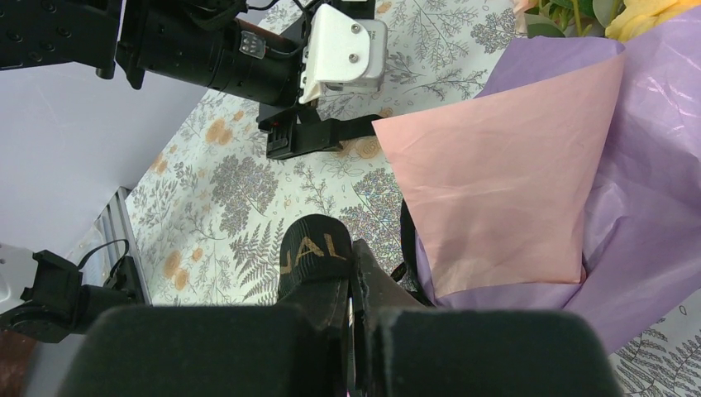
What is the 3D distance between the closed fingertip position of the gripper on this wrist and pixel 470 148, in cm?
7.1

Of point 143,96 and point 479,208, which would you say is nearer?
point 479,208

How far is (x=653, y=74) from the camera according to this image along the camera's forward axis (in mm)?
164

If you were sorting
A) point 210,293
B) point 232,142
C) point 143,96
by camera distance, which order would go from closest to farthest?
point 210,293
point 232,142
point 143,96

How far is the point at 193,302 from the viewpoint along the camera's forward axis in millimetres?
440

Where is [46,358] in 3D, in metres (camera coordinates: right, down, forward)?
(-0.511, 0.259, 0.589)

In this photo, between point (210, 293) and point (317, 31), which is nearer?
point (317, 31)

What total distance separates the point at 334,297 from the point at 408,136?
0.10 meters

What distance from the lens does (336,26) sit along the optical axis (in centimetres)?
22.4

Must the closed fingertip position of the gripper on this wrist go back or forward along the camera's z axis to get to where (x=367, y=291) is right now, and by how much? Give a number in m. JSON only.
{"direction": "back", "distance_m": 0.060}

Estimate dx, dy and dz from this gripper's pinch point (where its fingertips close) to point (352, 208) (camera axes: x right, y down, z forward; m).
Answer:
(-0.001, -0.012, 0.210)

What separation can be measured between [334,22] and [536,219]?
16.6 centimetres

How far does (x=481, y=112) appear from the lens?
0.15 metres

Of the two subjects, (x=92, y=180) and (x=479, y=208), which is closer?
(x=479, y=208)

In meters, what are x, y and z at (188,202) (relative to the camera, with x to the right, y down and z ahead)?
(-0.249, -0.001, 0.537)

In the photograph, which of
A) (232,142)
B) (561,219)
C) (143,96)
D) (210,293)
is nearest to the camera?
(561,219)

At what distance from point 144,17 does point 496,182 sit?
0.765 feet

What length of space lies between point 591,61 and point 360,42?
0.13m

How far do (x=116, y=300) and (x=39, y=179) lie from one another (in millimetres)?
324

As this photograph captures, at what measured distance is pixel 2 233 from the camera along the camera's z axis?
63.2cm

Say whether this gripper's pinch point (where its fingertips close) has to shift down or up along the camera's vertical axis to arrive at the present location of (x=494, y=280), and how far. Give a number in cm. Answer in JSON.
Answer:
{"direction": "down", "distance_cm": 2.8}

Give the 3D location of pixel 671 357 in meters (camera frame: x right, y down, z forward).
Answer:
(0.175, 0.085, 0.194)

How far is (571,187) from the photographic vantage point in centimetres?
16.3

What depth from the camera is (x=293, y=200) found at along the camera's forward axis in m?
0.41

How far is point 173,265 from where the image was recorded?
0.50m

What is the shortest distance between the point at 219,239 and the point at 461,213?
0.36 metres

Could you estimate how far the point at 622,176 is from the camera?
0.619 ft
